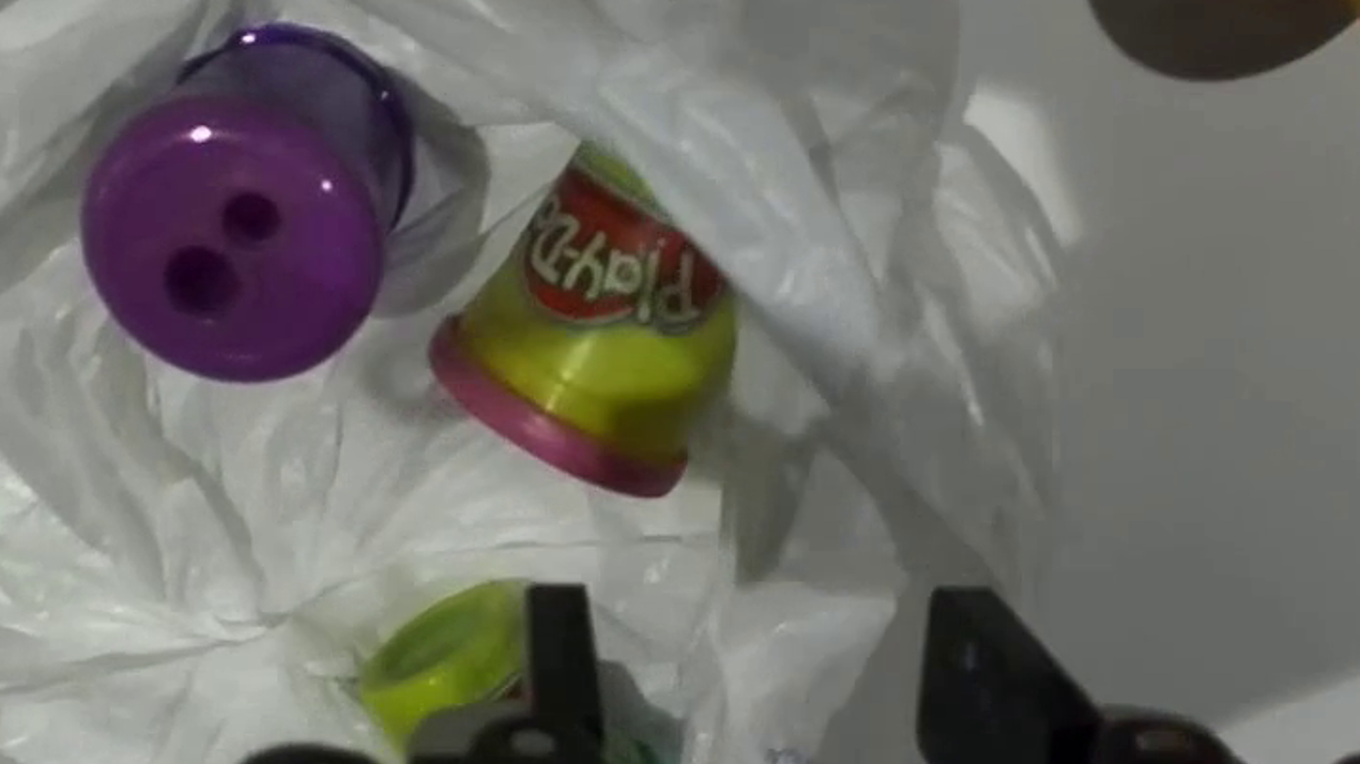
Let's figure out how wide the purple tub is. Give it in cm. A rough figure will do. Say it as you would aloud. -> four centimetres
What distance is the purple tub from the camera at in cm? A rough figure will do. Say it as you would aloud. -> twenty-one centimetres
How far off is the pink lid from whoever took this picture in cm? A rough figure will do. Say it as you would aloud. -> twenty-three centimetres
